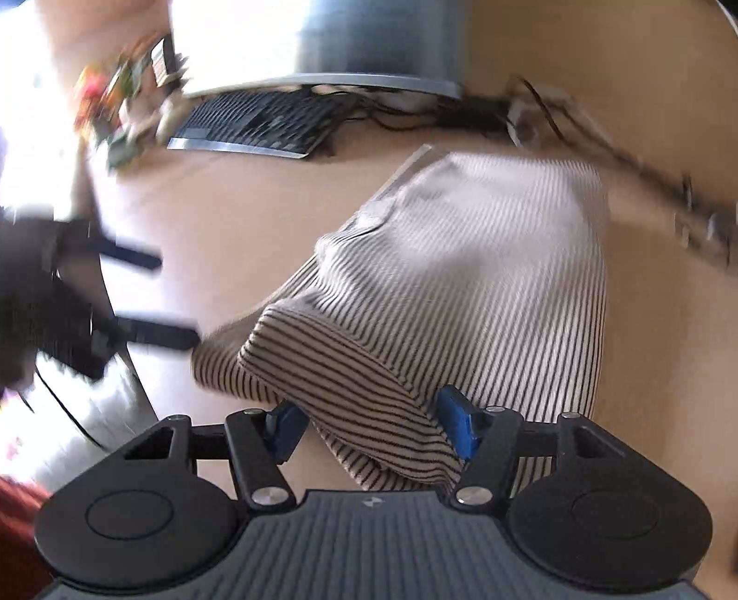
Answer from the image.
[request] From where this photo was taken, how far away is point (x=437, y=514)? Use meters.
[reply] Approx. 0.050 meters.
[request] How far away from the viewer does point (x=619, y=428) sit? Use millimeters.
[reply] Approx. 155 millimeters.
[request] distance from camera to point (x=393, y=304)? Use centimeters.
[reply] Approx. 17.1 centimeters.
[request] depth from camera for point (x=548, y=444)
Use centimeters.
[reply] Approx. 8.3 centimeters.
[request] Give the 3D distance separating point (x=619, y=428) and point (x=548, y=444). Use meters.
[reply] Approx. 0.126 meters.
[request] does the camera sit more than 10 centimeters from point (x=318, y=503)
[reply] No.
